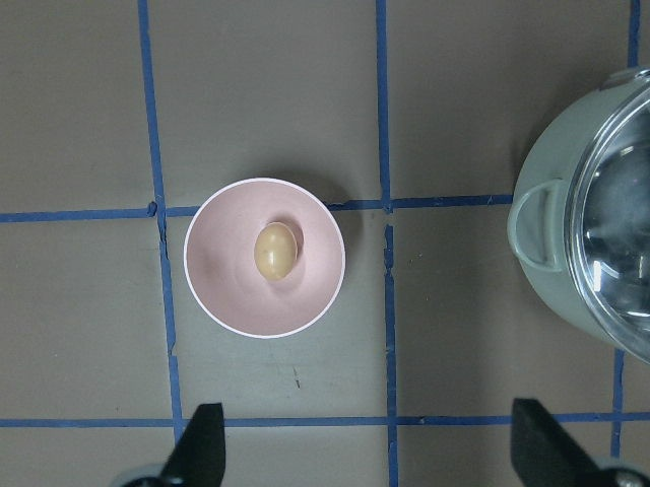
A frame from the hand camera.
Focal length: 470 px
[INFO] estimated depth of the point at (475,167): 47.6cm.
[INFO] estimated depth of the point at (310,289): 47.9cm.
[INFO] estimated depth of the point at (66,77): 48.4cm.
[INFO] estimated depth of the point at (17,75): 48.6cm.
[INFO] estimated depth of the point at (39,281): 51.3cm.
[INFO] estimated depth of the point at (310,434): 52.0cm.
